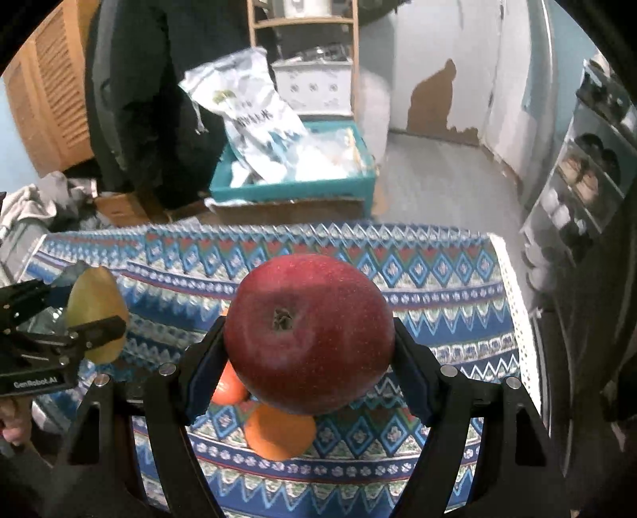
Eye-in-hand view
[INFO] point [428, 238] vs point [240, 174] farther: point [240, 174]
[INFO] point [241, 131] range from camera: 19.0 inches
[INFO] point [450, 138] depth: 52.6 inches
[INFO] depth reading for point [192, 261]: 13.3 inches
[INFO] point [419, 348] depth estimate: 3.3 inches
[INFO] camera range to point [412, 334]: 10.4 inches
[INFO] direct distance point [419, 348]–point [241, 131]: 21.4 inches
